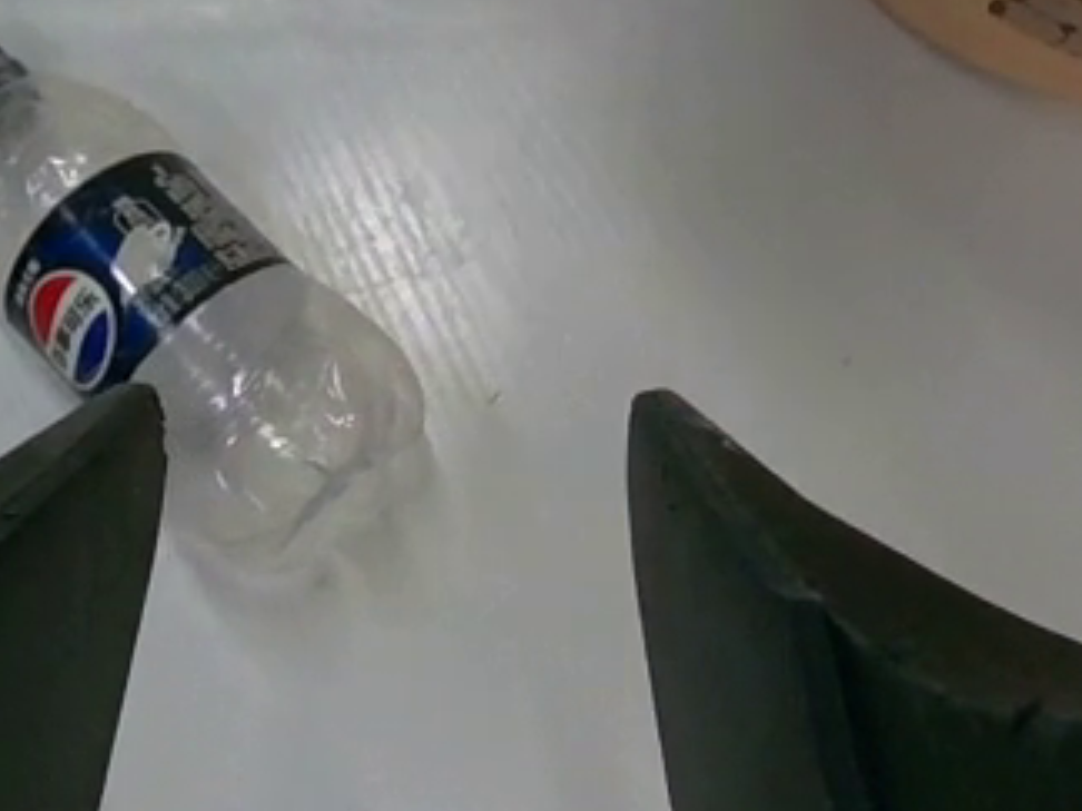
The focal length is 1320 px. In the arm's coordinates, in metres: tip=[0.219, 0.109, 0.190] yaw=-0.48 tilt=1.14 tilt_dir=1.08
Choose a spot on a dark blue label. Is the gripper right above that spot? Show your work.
Dark blue label: pixel (148, 241)
Going straight down, the gripper lands at: (406, 520)
Gap right in the image ≈ -0.055 m
Gap up in the image ≈ 0.055 m
Image right, in the arm's axes = (cos(yaw), sin(yaw)) = (cos(-0.48), sin(-0.48)) = (0.887, -0.462)
Image up, in the arm's axes = (-sin(yaw), cos(yaw)) = (0.462, 0.887)
Move = gap right × image right + gap up × image up = -0.055 × (0.887, -0.462) + 0.055 × (0.462, 0.887) = (-0.023, 0.074) m
Target = tip + move = (0.219, 0.109) + (-0.023, 0.074) = (0.196, 0.183) m
Distance to move = √((-0.023)² + 0.074²) = 0.077 m
Lined up (within 0.02 m)? 0.077 ≥ 0.02, so no
